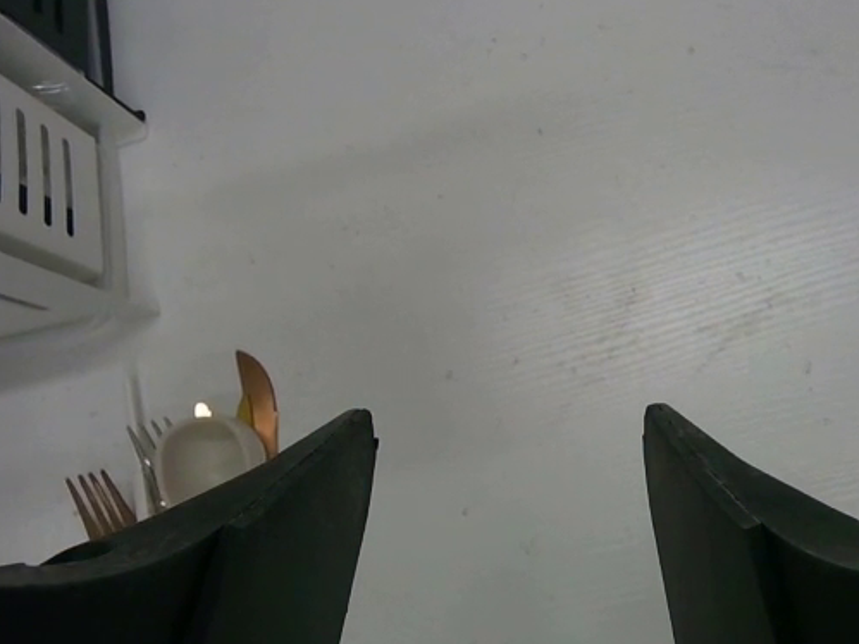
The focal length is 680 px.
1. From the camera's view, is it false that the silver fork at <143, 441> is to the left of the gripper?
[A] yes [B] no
[B]
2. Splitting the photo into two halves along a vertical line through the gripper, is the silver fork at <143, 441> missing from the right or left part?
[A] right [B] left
[A]
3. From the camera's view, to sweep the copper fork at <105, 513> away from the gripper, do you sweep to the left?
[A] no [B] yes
[B]
